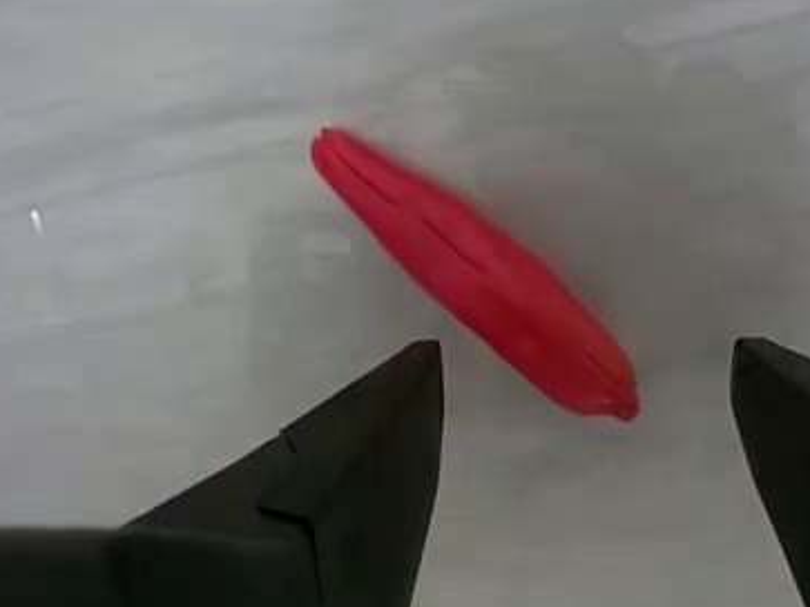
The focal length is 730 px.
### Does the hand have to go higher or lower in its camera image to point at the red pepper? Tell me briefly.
Direction: up.

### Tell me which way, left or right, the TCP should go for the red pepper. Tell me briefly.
Looks like left.

